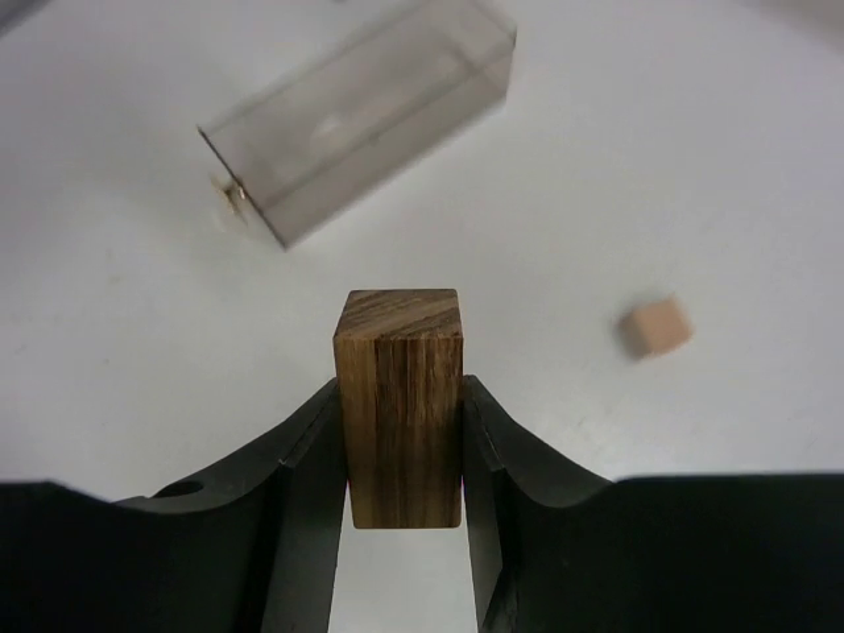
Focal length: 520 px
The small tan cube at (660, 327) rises 3.0 cm from the table.
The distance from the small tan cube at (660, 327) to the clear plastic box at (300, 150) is 29.6 cm.
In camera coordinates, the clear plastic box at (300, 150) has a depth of 41.2 cm.
